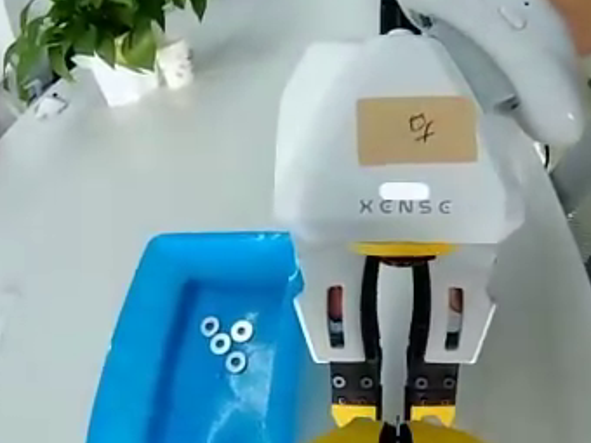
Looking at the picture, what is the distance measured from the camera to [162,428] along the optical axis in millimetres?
210

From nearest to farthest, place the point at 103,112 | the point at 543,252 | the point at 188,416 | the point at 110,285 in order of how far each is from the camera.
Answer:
the point at 188,416, the point at 543,252, the point at 110,285, the point at 103,112

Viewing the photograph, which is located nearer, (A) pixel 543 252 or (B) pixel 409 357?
(B) pixel 409 357

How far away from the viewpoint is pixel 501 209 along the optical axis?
0.222ft

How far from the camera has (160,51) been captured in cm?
52.3

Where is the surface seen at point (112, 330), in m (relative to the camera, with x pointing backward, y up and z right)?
(-0.275, -0.085, -0.161)

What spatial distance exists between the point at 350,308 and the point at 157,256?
0.169 metres

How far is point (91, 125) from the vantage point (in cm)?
57.0

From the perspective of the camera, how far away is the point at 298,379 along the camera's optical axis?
0.219 m

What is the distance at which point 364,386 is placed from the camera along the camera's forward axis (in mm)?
145

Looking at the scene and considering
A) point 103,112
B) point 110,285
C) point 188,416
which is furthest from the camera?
point 103,112

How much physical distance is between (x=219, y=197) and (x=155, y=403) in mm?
201

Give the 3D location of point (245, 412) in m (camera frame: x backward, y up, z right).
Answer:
(-0.210, -0.118, -0.037)

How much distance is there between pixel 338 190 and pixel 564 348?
0.743 feet

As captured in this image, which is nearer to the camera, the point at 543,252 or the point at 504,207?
the point at 504,207

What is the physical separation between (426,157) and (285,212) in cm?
3.4

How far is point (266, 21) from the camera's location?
785 mm

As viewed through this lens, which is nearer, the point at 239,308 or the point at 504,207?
the point at 504,207

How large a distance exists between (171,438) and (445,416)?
177 mm

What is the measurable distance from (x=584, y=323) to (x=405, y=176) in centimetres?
23.9

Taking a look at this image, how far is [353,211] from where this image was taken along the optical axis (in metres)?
0.075

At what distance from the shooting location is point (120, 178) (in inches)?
16.73

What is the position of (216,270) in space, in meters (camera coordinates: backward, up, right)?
(-0.271, -0.035, -0.060)
